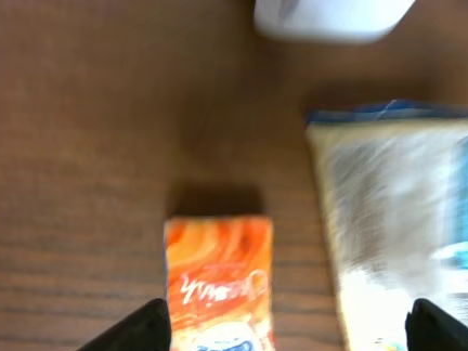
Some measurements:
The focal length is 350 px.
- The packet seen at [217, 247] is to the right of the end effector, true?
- no
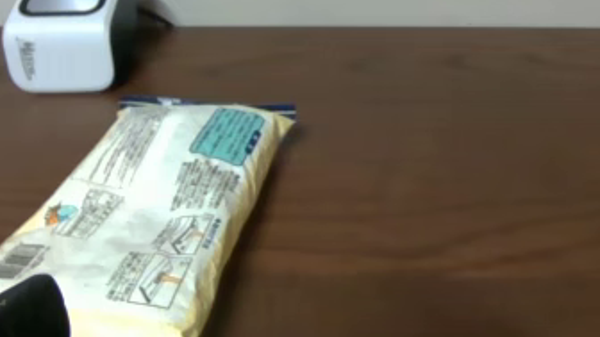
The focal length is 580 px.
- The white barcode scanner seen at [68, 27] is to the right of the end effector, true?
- no
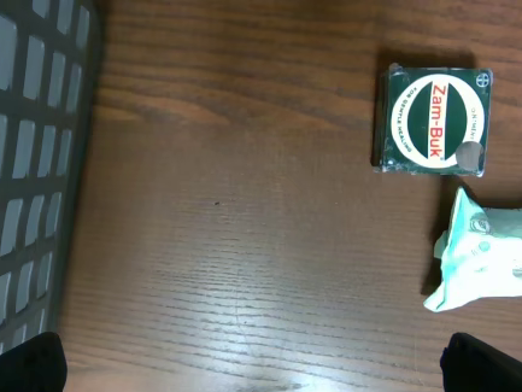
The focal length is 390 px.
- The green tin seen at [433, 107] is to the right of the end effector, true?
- yes
